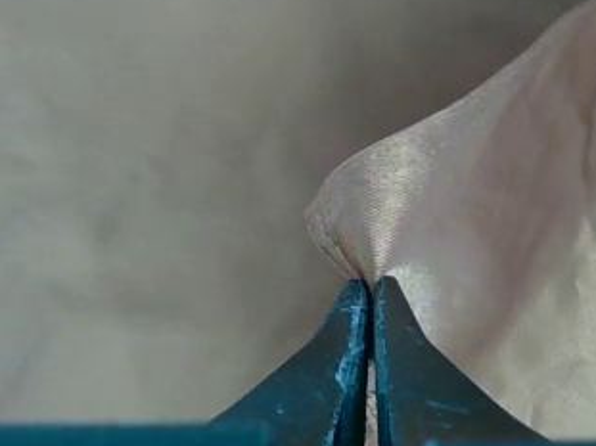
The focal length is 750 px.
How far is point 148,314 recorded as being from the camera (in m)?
0.268

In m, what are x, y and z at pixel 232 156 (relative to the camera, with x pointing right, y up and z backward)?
(-0.022, 0.023, -0.262)

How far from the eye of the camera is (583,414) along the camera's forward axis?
0.267 m

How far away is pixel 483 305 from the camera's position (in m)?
0.261

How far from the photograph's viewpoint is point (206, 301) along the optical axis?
0.267 meters

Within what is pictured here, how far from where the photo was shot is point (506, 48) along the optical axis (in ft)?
0.838

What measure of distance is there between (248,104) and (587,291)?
139 millimetres

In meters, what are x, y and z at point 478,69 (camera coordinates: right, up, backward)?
(0.063, 0.054, -0.256)

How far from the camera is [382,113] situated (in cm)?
25.9

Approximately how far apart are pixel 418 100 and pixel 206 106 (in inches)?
2.89

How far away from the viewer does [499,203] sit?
0.844ft

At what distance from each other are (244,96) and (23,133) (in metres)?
0.076

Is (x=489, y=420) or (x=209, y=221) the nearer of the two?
(x=489, y=420)

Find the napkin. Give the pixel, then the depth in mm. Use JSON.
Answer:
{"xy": [137, 92], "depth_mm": 262}

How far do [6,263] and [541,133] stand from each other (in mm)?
191

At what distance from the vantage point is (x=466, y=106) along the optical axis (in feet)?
0.829

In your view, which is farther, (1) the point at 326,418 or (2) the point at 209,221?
(2) the point at 209,221
